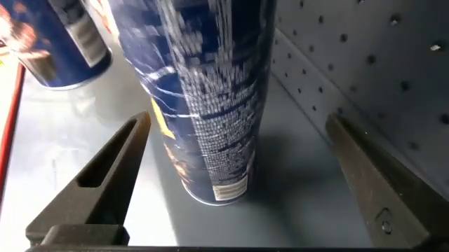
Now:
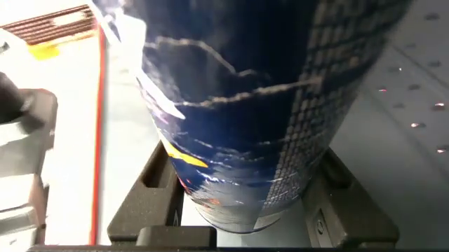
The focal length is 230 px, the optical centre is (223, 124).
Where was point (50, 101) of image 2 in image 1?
out of view
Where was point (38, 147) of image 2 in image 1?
out of view
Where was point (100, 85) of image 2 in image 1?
[10, 108]
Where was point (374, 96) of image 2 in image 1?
[297, 102]
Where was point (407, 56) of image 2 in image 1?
[312, 61]
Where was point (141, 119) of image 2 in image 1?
[53, 144]
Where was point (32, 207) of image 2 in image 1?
out of view
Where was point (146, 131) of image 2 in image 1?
[57, 158]
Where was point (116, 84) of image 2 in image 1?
[29, 105]
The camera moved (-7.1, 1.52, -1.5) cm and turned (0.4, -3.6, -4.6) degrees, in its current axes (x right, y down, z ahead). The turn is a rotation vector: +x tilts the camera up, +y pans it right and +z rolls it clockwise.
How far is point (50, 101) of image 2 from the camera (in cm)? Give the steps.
Match in image 1: out of view, so can't triangulate
Depth ~ 46.6 cm
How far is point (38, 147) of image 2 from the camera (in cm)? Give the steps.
Match in image 1: out of view, so can't triangulate
Depth ~ 41.0 cm
